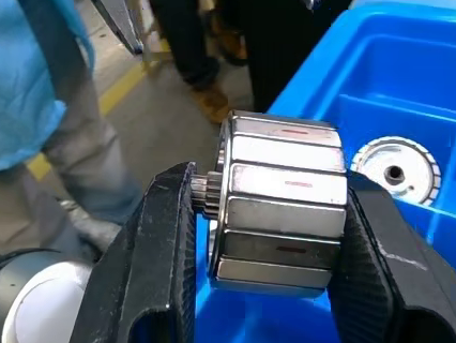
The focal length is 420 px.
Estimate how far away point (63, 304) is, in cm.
27.6
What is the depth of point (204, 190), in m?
0.089
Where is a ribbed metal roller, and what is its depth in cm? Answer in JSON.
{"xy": [271, 199], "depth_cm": 7.7}
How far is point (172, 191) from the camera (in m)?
0.082
